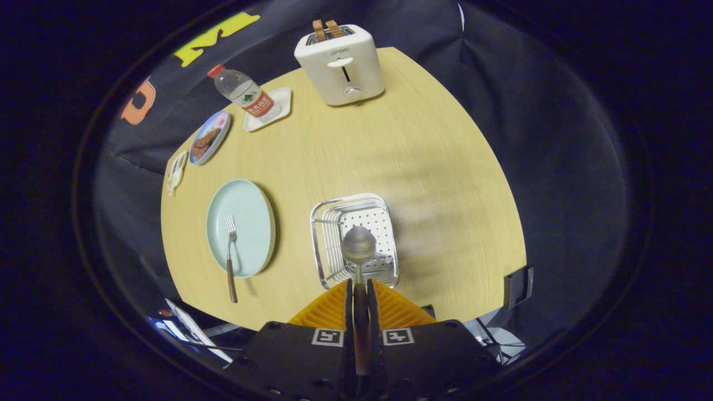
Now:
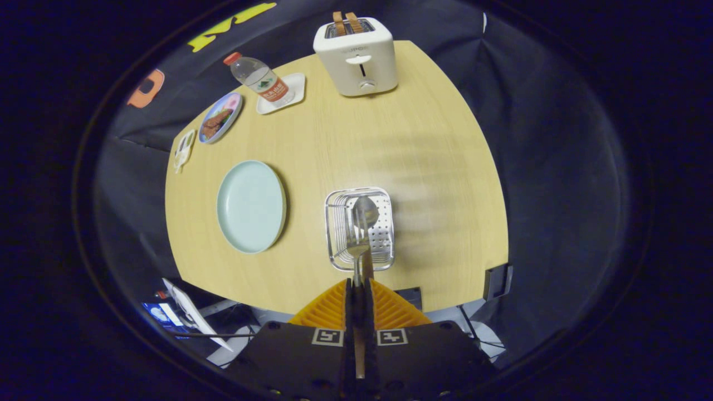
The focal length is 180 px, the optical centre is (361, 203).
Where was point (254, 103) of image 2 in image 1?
[242, 120]
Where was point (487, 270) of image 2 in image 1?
[505, 277]
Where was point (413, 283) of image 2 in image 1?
[424, 300]
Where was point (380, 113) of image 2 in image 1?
[369, 120]
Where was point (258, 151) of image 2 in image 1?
[246, 169]
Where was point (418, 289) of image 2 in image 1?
[430, 307]
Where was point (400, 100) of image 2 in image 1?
[389, 105]
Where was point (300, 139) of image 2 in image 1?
[287, 154]
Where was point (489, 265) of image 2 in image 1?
[508, 271]
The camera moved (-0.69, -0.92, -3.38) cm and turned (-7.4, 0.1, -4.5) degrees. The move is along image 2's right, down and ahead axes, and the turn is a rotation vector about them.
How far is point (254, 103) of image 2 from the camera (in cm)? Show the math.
Same point in image 1: (242, 120)
Lens distortion: too large to triangulate
Depth by eye ≈ 36.5 cm
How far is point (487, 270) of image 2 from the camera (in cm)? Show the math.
Same point in image 1: (505, 277)
Lens distortion: too large to triangulate
Depth by eye ≈ 24.7 cm
